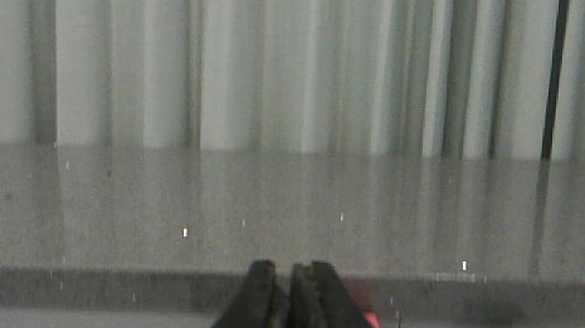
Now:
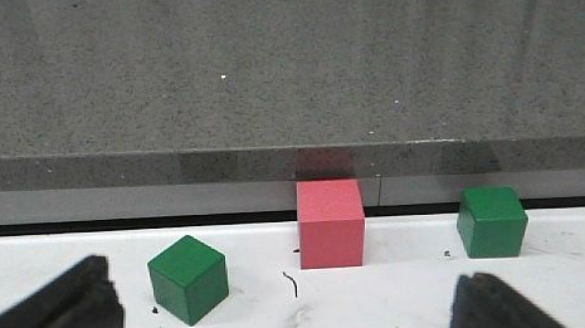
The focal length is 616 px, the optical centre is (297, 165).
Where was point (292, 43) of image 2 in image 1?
[311, 206]
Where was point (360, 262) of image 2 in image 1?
out of view
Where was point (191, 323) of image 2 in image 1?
out of view
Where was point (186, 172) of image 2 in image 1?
[199, 297]
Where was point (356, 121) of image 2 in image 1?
[375, 259]
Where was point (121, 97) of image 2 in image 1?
[142, 232]
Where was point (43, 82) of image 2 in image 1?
[68, 218]
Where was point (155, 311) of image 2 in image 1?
out of view
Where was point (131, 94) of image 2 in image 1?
[152, 231]
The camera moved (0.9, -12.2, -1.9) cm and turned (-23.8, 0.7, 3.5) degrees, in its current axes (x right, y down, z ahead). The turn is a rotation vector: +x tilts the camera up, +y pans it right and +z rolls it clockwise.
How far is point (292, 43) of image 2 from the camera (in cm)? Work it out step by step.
In image 1: (311, 206)
Lens distortion: small
Corrected for the turn = (311, 206) rotated by (23.8, -0.7, -3.5) degrees = (298, -60)
Shift in y = -60 - 43 = -103 px
Pixels from centre = -60 - 165 = -225 px
Depth = (focal length · move down - pixels from centre · move ahead) / shift = (616 · (-12.2) - (-225) · (-1.9)) / (-103) = (-7515.2 - 427.5) / (-103) = -7942.7 / (-103) = 77.1 cm
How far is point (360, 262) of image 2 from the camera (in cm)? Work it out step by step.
In image 1: out of view, so can't triangulate
Estimated depth ≈ 58.2 cm
